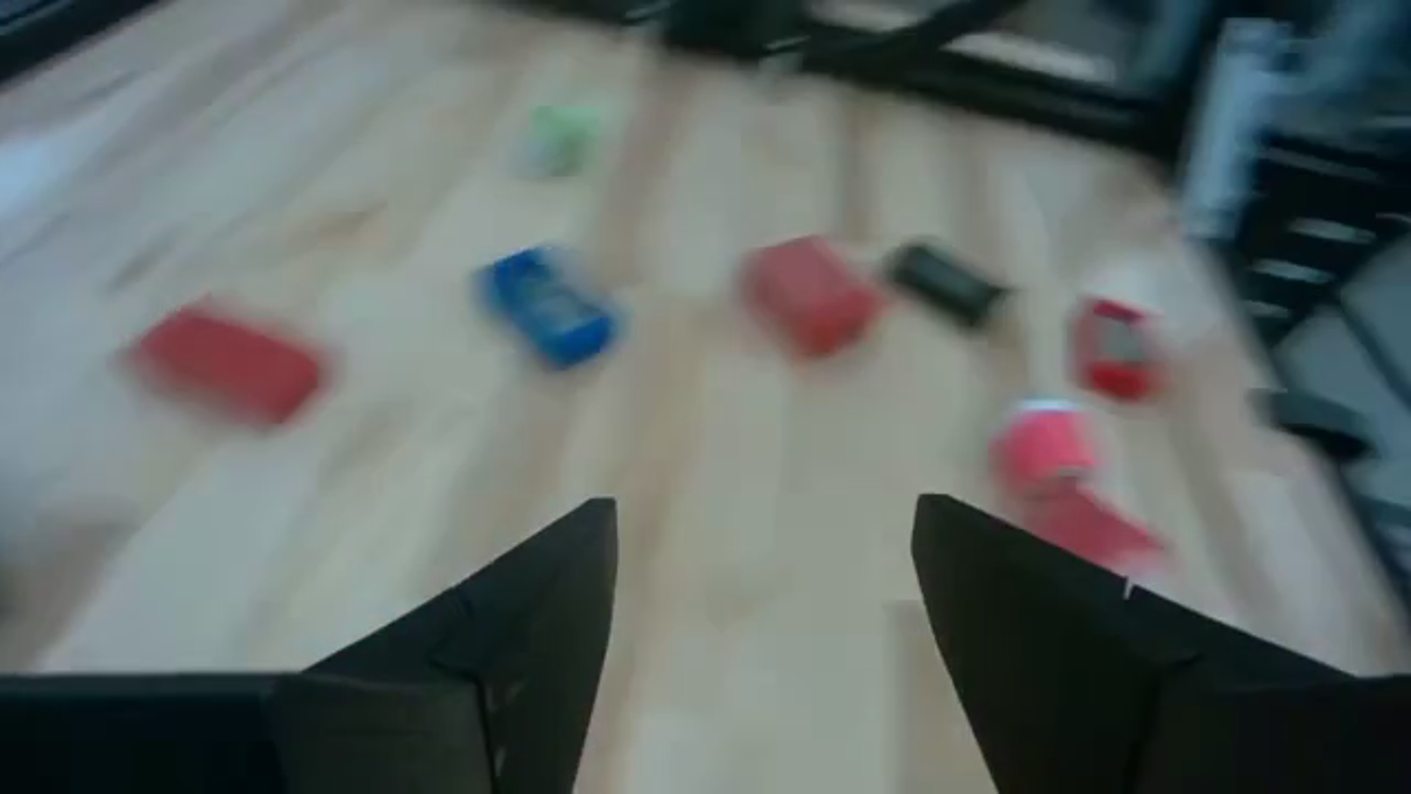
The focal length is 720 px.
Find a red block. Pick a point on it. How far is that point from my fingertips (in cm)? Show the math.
Where the fingertips would meet: pixel (776, 529), depth ≈ 11.0 cm
Red block: pixel (816, 301), depth ≈ 34.8 cm
Forward = object depth − fingertip depth = 34.8 − 11.0 = 23.8 cm
Right of the fingertips ≈ 4.2 cm
Down from the fingertips ≈ -6.9 cm
Total distance = √(forward² + right² + down²) = √(23.8² + 4.2² + (-6.9)²) = 25.1 cm
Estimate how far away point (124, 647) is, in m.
0.221
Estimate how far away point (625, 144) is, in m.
0.465
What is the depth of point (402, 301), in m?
0.339
